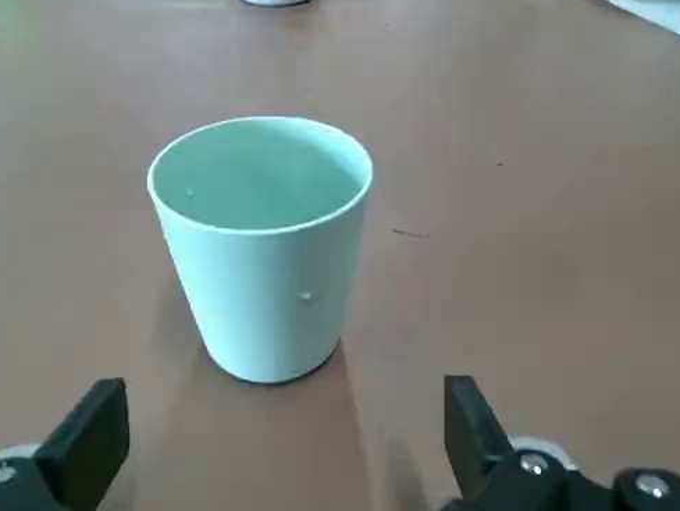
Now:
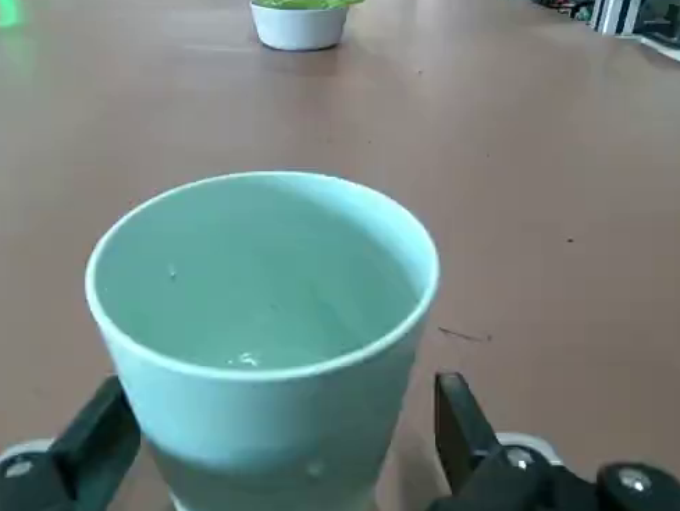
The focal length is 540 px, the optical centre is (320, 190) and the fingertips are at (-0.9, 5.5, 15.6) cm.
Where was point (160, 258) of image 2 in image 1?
[183, 184]
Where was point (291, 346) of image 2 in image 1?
[277, 222]
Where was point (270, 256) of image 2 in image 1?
[262, 175]
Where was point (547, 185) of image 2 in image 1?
[489, 120]
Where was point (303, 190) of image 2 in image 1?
[282, 129]
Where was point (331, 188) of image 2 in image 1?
[301, 127]
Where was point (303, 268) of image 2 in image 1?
[286, 182]
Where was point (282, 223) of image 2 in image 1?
[270, 151]
